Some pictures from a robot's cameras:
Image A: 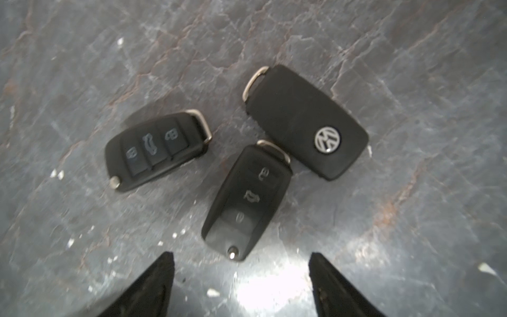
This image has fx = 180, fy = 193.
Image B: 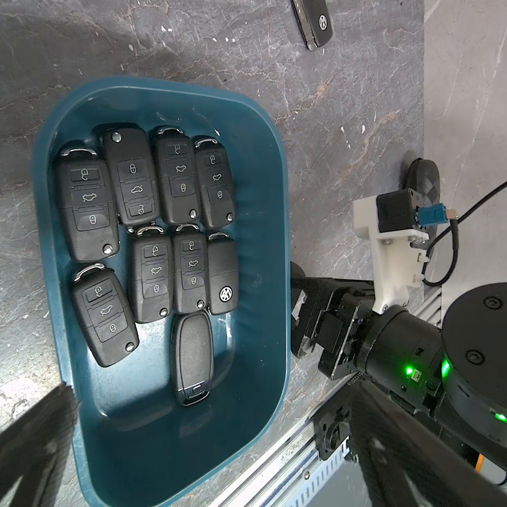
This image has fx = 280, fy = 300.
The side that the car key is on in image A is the left.
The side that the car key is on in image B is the left.
